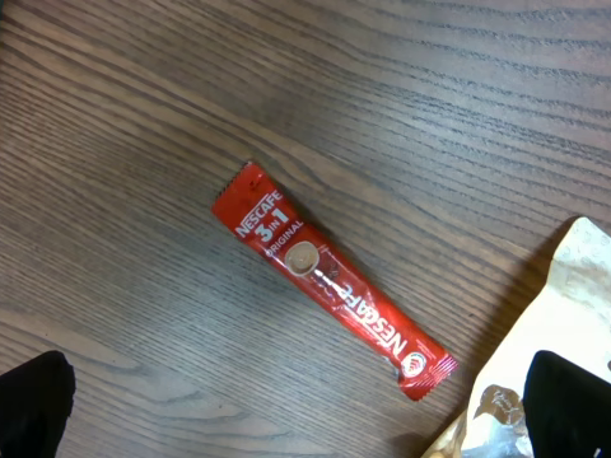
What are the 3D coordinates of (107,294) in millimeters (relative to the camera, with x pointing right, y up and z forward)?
(-116, -38, 236)

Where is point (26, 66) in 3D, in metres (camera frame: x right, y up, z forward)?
(-0.142, 0.082, 0.203)

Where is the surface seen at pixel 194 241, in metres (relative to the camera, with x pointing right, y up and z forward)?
(-0.061, -0.007, 0.224)

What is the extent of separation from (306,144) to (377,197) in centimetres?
4.5

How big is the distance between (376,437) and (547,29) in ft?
0.772

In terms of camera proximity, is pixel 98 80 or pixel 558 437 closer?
pixel 558 437

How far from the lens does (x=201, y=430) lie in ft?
0.853

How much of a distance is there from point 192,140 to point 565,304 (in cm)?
19.6

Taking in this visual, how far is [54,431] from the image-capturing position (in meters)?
0.086

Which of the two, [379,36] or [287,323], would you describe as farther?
[287,323]

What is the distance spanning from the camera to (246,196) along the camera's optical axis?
209 mm

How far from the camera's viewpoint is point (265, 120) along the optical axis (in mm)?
204

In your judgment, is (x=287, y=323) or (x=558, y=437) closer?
(x=558, y=437)

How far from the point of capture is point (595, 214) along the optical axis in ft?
0.683

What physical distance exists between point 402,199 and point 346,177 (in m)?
0.030

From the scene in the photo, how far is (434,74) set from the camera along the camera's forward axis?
195 millimetres

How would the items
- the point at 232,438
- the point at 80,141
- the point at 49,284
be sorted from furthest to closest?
the point at 232,438
the point at 49,284
the point at 80,141

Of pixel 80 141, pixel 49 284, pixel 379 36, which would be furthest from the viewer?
pixel 49 284

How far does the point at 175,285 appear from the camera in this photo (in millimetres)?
232

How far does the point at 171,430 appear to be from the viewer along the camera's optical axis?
0.262 m

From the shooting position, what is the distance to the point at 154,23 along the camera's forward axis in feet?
0.639

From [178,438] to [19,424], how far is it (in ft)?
0.710

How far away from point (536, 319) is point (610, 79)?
0.115m
